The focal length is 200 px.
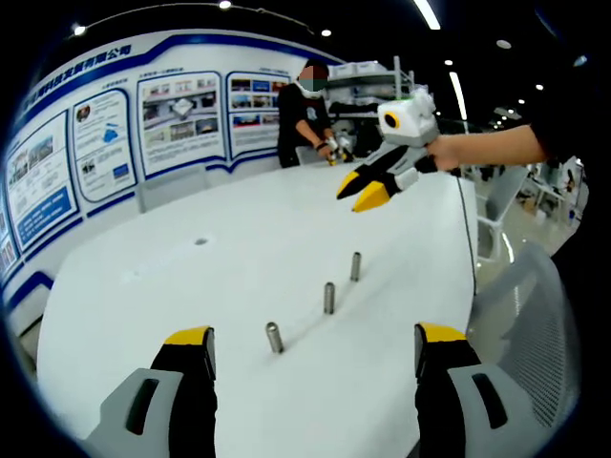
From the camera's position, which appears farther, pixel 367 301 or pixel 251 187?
pixel 251 187

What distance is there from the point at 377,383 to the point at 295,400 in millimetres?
99

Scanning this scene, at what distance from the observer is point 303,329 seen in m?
0.27

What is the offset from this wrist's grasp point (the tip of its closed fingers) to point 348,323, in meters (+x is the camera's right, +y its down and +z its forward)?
(0.052, 0.074, 0.157)

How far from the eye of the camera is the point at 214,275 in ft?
1.23

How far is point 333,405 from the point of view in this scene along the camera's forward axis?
0.542 feet

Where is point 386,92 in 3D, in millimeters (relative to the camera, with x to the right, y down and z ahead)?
(1251, -2357, 2595)

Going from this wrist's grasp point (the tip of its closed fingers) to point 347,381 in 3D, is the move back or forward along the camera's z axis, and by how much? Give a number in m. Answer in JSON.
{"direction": "forward", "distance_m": 0.078}

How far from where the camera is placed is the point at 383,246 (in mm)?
450

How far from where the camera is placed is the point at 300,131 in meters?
1.34

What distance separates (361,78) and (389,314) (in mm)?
2721

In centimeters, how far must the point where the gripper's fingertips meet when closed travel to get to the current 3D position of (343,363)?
15.1

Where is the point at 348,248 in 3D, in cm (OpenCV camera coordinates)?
(8.5, 3.3, 44.9)

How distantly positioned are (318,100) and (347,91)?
84.49 inches

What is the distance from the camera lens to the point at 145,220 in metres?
0.66

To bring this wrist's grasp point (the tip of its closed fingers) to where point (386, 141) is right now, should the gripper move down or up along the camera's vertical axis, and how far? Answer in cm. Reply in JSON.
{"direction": "up", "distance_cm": 20.7}

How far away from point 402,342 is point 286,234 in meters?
0.37

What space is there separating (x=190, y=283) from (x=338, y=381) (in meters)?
0.32

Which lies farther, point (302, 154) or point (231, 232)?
point (302, 154)

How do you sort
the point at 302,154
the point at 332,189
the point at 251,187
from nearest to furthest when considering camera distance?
the point at 332,189 < the point at 251,187 < the point at 302,154

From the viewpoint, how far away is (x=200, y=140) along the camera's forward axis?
176.2 cm

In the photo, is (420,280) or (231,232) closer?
(420,280)

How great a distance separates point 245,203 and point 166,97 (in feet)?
5.84

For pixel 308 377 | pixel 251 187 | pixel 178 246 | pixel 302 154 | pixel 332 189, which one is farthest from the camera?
pixel 302 154

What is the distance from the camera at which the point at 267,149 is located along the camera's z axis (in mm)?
2402

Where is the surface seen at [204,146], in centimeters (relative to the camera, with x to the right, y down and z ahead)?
(-114.1, -93.8, 181.8)

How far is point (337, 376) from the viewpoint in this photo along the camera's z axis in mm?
200
